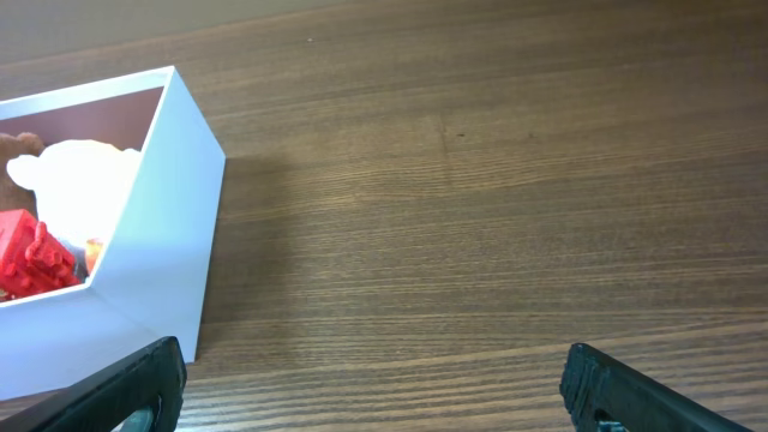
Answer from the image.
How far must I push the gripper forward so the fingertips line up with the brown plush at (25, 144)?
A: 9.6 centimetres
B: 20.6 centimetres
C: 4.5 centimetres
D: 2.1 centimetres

B

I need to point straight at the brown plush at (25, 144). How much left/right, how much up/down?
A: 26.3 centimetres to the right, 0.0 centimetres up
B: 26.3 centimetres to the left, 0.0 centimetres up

B

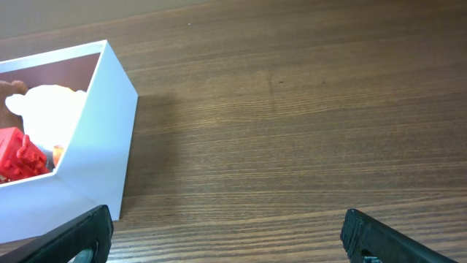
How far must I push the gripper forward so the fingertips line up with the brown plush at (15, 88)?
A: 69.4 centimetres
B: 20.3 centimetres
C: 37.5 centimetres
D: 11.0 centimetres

B

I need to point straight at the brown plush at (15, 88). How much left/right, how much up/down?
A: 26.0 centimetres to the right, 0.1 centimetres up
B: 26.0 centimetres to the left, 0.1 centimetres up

B

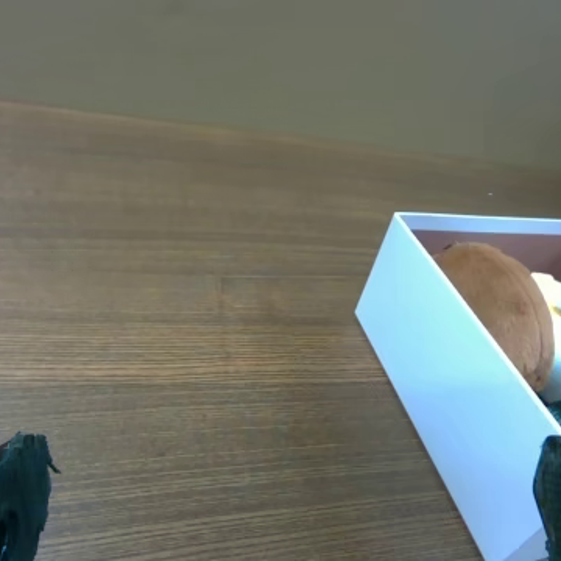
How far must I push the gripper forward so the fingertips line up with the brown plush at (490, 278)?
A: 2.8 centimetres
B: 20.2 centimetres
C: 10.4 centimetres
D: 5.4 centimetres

B

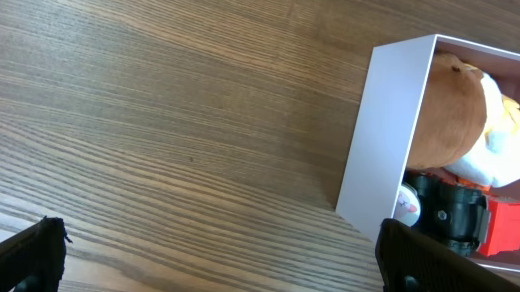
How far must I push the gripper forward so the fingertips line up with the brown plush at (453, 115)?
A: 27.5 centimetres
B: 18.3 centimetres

B

